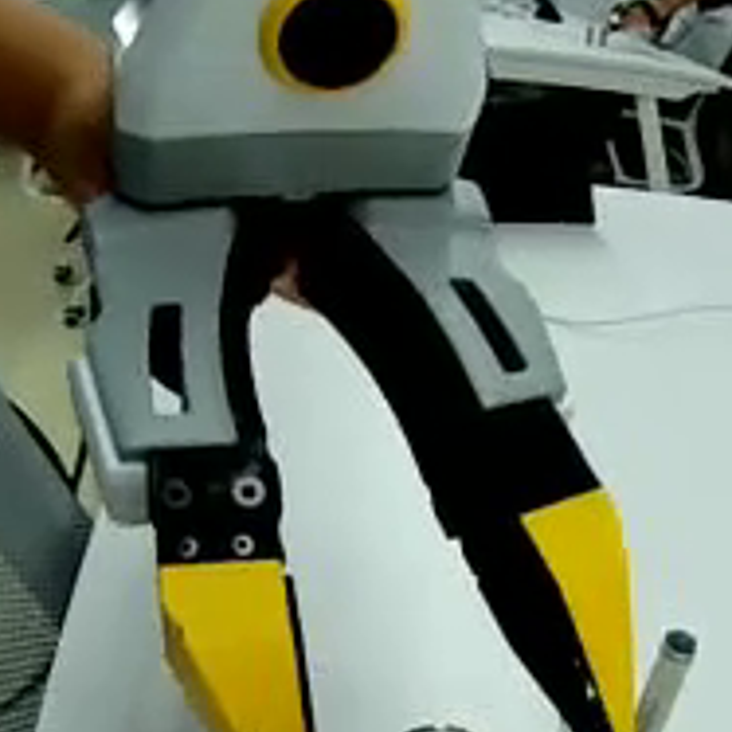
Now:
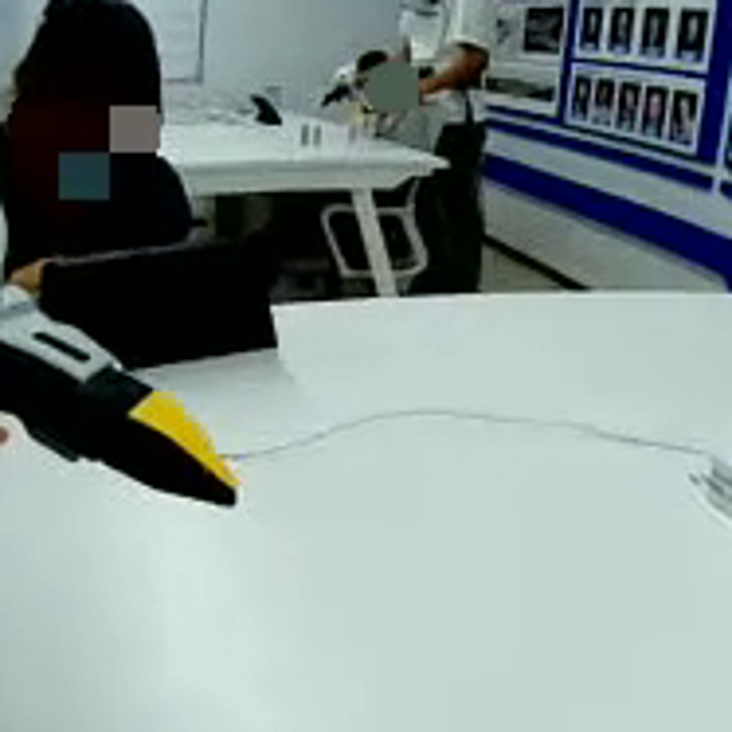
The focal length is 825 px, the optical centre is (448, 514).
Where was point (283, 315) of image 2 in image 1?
[603, 195]
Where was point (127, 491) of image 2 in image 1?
hidden
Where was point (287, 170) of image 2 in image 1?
[571, 65]
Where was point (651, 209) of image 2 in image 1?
out of view
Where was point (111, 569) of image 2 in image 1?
hidden
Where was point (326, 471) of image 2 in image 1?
[659, 354]
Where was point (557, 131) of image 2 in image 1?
out of view
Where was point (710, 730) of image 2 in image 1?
out of view
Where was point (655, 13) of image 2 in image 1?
out of view
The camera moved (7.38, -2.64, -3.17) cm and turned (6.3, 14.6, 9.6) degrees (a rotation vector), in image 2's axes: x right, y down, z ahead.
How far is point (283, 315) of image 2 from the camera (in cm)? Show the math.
In image 1: (603, 195)
Lens distortion: too large to triangulate
Estimated depth ≈ 87.6 cm
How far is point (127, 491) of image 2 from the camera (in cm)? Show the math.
In image 1: hidden, so can't triangulate
Estimated depth ≈ 53.8 cm
